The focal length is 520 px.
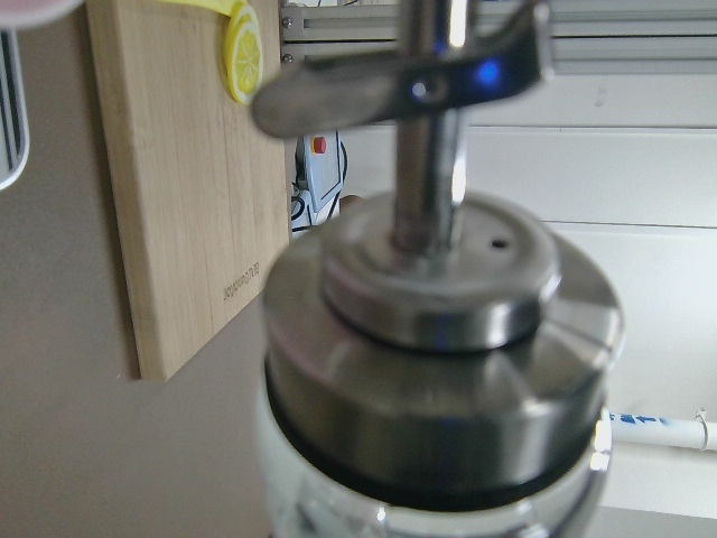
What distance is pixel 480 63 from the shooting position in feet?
0.403

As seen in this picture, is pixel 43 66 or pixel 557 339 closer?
pixel 557 339

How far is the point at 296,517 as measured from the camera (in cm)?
17.4

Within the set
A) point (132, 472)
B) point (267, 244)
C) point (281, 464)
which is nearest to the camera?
point (281, 464)

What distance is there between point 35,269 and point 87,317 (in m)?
0.043

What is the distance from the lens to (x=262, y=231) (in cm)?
45.1

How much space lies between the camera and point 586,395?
141 mm

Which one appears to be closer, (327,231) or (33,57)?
(327,231)

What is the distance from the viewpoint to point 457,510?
0.137 meters

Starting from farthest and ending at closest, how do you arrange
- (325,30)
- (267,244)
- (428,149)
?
(325,30) > (267,244) > (428,149)

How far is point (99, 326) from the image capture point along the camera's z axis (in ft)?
0.894

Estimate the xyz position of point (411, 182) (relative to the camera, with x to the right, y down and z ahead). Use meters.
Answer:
(0.014, -0.023, 0.137)

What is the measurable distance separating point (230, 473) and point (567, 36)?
49.1 centimetres

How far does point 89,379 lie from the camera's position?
267mm

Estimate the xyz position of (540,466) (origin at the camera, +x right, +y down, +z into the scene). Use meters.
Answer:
(0.049, 0.054, 0.141)

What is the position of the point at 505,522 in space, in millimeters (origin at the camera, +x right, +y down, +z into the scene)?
(49, 86, 174)

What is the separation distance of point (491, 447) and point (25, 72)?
23.2 cm

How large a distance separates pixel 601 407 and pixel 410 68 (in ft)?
0.380

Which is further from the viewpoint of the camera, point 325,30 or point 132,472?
point 325,30

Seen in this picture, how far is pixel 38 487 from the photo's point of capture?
23.7 centimetres

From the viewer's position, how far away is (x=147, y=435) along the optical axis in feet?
1.057

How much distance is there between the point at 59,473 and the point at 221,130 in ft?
0.757
